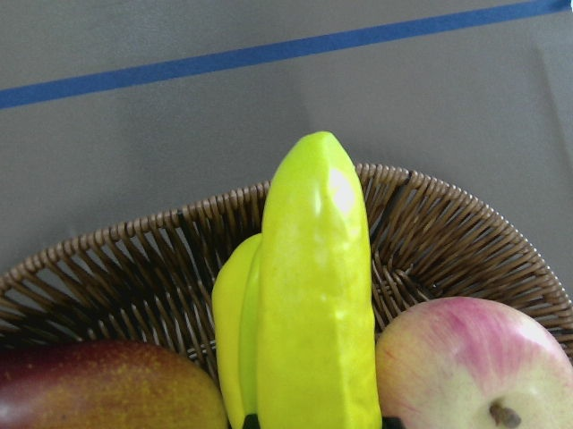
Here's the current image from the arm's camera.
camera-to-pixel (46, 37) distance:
22.2 centimetres
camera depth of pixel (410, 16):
25.1 centimetres
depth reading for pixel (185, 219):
18.0 centimetres
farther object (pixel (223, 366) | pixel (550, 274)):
pixel (550, 274)
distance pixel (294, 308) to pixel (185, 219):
7.4 centimetres
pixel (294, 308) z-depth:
12.9 centimetres
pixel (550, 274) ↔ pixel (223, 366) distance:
15.9 centimetres
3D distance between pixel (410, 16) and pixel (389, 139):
7.9 centimetres
